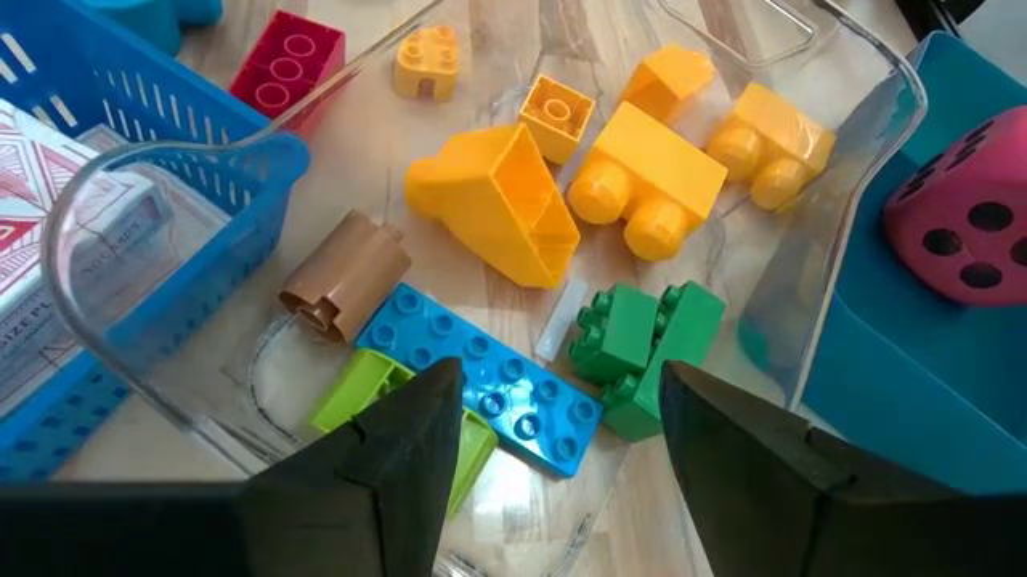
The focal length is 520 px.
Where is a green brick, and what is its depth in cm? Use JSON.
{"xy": [690, 314], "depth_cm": 21.5}
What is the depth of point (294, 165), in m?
0.17
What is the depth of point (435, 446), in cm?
8.2
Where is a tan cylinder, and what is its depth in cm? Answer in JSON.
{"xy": [344, 281], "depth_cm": 18.3}
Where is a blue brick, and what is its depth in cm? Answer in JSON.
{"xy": [543, 415], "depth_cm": 20.3}
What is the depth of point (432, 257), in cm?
23.3
